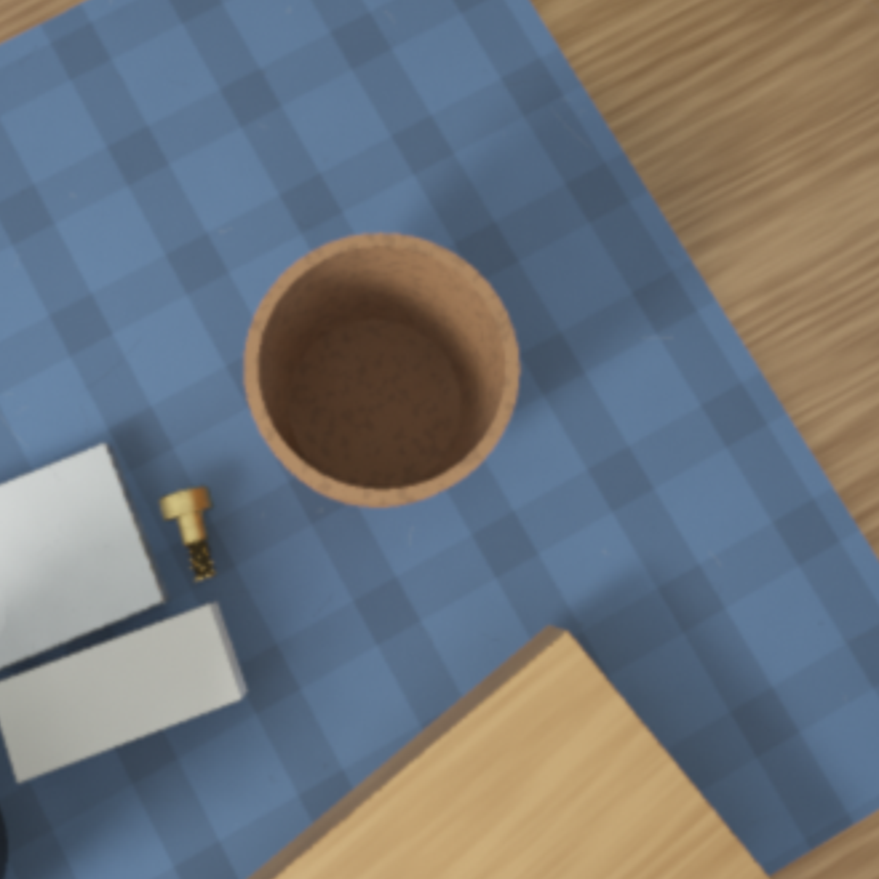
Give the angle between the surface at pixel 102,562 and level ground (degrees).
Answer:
0
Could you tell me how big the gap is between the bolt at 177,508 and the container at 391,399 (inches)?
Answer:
1.2
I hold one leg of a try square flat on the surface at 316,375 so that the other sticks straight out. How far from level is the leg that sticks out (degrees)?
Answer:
90
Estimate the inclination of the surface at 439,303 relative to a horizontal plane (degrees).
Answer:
87
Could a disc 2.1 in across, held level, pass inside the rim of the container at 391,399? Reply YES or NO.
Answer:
YES.
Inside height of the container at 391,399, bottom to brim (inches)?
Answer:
3.0
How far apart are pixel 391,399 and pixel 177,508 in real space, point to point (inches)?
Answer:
3.5
